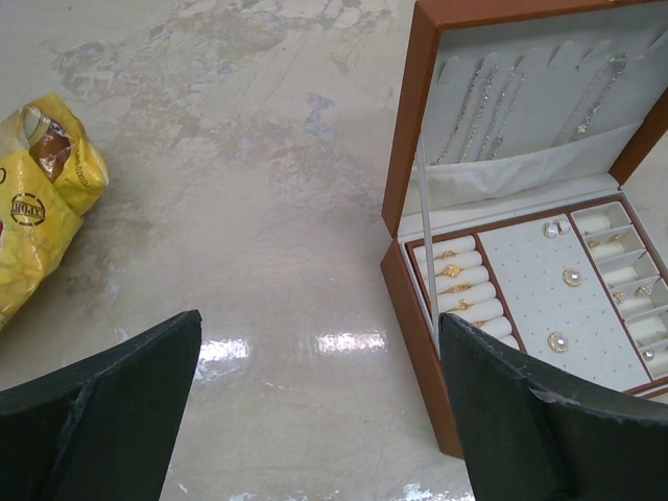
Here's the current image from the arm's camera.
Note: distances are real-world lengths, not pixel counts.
What is the direct line distance between the spot at pixel (443, 77) and the spot at pixel (412, 289)?
=> Approximately 15.5 centimeters
What is the direct line distance between the spot at pixel (494, 481) and the spot at pixel (614, 201)?
=> Approximately 35.6 centimeters
What is the direct line distance between the spot at pixel (484, 52) and the spot at pixel (160, 312)?
=> Approximately 31.4 centimeters
